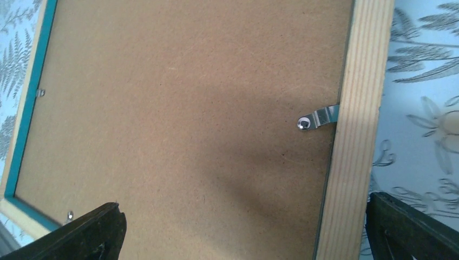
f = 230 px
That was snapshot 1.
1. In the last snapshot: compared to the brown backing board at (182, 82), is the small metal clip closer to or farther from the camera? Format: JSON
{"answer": "closer"}
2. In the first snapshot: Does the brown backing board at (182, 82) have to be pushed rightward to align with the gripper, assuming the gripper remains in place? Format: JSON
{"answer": true}
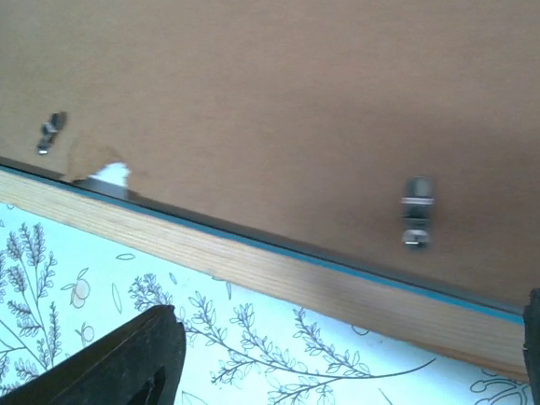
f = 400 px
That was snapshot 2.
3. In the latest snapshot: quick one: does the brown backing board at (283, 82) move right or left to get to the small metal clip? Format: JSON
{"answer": "left"}
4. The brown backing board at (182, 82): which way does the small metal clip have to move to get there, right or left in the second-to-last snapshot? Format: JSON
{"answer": "left"}
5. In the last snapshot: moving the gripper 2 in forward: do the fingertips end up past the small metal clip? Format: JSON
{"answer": false}
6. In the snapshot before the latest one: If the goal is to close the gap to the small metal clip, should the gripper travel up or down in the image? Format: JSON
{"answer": "up"}
